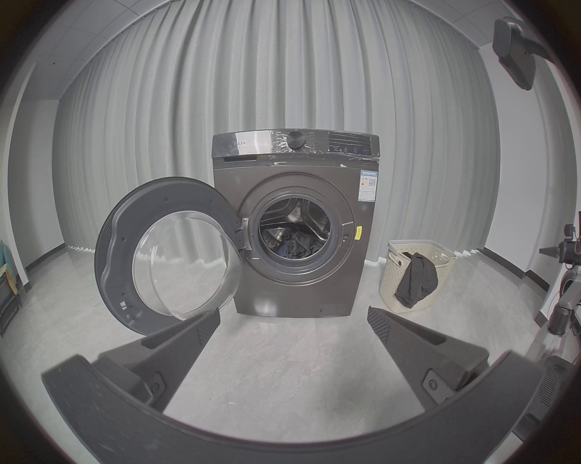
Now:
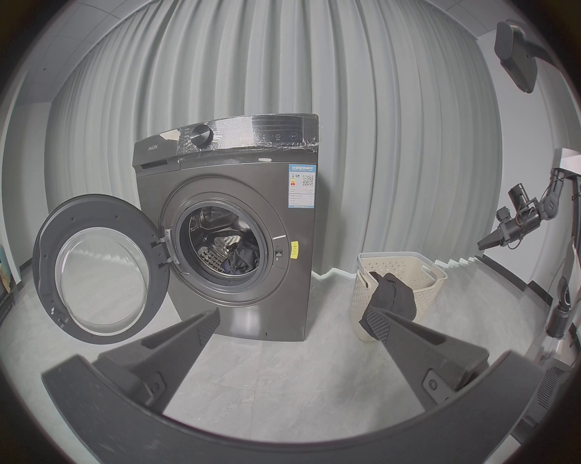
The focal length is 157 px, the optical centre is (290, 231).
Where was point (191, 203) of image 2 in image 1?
[276, 194]
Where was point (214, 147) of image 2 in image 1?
[307, 151]
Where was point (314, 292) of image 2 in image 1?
hidden
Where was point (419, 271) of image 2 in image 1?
[433, 256]
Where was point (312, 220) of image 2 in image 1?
[372, 211]
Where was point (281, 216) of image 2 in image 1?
[351, 207]
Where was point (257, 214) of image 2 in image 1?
[333, 205]
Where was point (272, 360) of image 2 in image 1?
[327, 333]
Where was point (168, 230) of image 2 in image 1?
[246, 219]
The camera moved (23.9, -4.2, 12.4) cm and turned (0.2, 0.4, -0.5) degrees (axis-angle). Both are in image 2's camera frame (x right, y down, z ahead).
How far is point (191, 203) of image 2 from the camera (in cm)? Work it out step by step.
In image 1: (276, 194)
Lens distortion: too large to triangulate
Estimated depth: about 41.0 cm
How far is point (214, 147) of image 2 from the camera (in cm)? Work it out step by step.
In image 1: (307, 151)
Lens distortion: too large to triangulate
Estimated depth: about 34.0 cm
